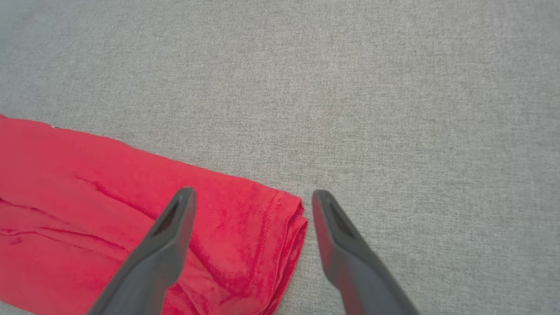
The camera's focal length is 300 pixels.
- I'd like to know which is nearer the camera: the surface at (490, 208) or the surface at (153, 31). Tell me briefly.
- Going with the surface at (490, 208).
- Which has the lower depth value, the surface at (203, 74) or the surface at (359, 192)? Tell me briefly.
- The surface at (359, 192) is in front.
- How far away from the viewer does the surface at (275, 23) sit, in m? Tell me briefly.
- 0.242 m from the camera.
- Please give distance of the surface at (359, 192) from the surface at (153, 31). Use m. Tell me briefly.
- 0.229 m
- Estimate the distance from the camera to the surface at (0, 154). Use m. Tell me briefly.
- I'd estimate 0.235 m.
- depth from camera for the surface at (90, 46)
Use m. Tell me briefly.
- The depth is 0.277 m.
